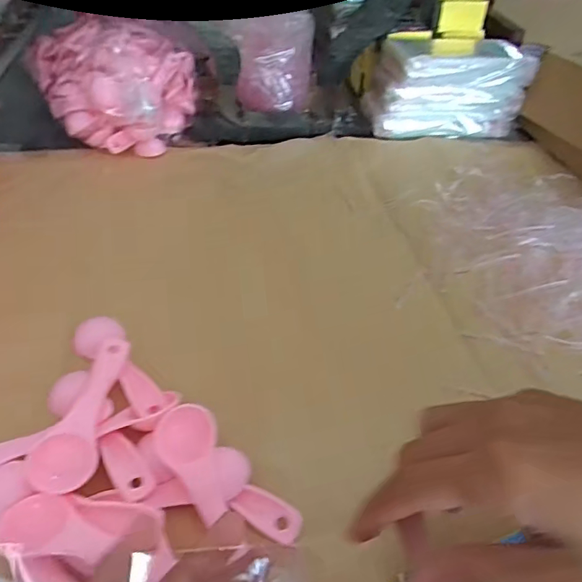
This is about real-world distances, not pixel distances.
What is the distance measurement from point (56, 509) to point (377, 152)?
0.51 meters

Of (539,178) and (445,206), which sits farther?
(539,178)

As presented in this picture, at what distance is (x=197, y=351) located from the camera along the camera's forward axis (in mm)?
399

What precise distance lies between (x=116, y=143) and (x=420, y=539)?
52.2cm

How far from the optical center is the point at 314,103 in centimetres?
67.0

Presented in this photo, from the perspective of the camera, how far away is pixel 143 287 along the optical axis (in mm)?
409

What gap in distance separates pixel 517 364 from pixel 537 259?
0.423 feet

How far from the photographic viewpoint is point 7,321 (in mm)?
366

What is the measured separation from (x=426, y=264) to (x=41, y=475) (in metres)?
0.34

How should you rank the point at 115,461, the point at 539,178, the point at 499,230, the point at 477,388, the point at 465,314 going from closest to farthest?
the point at 115,461
the point at 477,388
the point at 465,314
the point at 499,230
the point at 539,178

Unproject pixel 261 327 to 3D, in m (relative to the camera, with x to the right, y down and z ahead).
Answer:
(-0.025, 0.032, 0.406)

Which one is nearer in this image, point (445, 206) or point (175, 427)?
point (175, 427)

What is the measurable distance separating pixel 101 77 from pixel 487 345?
0.46 m

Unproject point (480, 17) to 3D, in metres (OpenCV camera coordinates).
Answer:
(0.263, -0.379, 0.656)

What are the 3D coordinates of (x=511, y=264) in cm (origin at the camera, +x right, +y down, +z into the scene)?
(20.4, -2.4, 43.9)

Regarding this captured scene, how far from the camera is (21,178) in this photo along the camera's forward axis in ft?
1.66

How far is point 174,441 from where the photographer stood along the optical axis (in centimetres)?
28.3

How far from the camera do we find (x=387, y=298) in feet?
1.35

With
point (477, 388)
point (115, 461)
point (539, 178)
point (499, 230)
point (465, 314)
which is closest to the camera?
point (115, 461)

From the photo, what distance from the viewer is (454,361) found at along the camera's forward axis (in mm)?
368

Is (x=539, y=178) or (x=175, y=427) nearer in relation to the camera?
(x=175, y=427)

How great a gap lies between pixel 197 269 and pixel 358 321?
15.0 centimetres

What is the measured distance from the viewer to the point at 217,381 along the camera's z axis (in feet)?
1.28
